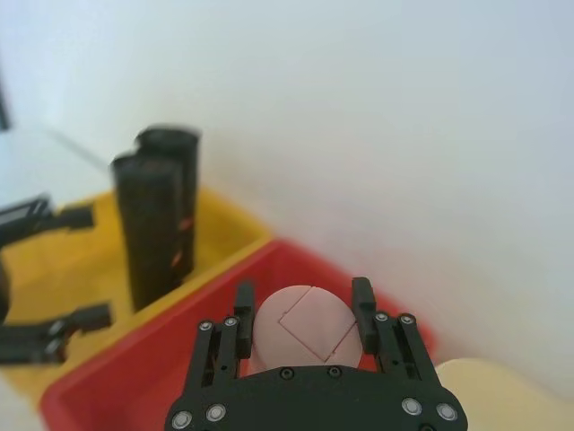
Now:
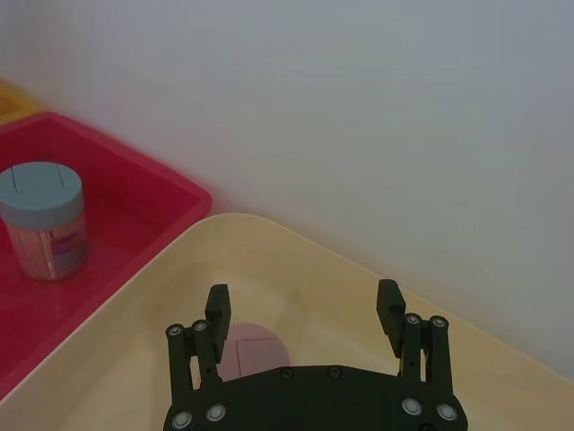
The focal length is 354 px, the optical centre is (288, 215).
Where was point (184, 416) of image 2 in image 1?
on the gripper
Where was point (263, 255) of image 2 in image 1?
[488, 412]
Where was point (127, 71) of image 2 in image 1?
[352, 216]
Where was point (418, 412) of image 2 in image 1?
on the gripper
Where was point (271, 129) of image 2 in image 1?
[503, 284]
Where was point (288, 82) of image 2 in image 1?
[533, 245]
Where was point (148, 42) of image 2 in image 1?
[379, 197]
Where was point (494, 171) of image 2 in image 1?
out of view
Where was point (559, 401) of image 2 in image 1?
out of view
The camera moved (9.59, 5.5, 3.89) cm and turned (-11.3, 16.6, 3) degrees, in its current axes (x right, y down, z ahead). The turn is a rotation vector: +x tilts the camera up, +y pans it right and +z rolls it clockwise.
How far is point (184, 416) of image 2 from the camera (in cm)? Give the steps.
Match in image 1: it moves with the camera, so can't triangulate
Depth ≈ 9.6 cm
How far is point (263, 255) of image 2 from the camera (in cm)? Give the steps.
Match in image 1: (488, 412)
Lens distortion: small
Corrected for the turn = (488, 412) rotated by (11.3, -16.6, -3) degrees = (366, 307)
Disparity in x = 366 - 263 = 103 px
Pixels from centre = 366 - 288 = 78 px
Depth = (focal length · move right - pixels from centre · move ahead) / disparity = (354 · 9.59 - 78 · 3.89) / 103 = (3394.86 - 303.42) / 103 = 3091.44 / 103 = 30.0 cm
